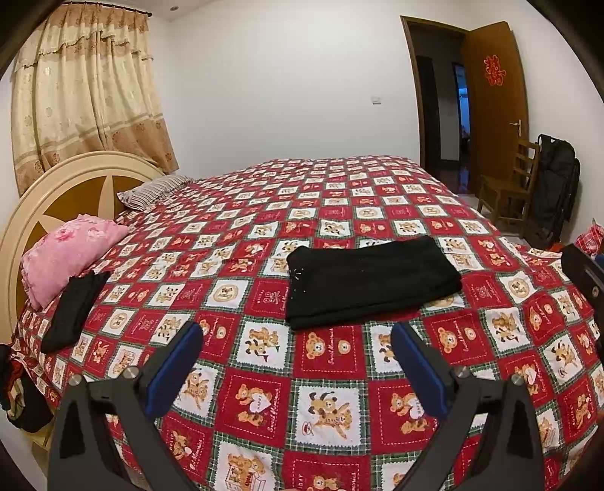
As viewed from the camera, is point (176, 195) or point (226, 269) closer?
point (226, 269)

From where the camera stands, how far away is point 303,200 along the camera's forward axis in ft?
2.56

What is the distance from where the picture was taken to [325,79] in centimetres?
171.1

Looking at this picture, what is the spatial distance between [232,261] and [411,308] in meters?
0.39

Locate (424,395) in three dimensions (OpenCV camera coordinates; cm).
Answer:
(5.2, 5.5, 7.0)

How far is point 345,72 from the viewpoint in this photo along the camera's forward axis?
165.6cm

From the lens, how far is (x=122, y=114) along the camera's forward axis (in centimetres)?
120.2

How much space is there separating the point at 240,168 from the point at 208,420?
2256 mm

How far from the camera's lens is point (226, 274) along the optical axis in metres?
0.48

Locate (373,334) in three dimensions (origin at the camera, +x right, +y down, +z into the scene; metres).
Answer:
(0.110, 0.108, 0.303)

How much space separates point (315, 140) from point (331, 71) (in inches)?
29.84

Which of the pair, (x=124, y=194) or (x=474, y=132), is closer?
(x=124, y=194)

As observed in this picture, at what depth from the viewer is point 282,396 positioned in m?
0.25

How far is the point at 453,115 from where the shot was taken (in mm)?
2807

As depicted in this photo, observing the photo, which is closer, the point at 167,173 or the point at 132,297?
the point at 132,297

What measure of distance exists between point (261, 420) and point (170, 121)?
2.56 metres

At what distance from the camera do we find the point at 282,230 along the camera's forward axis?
602 mm
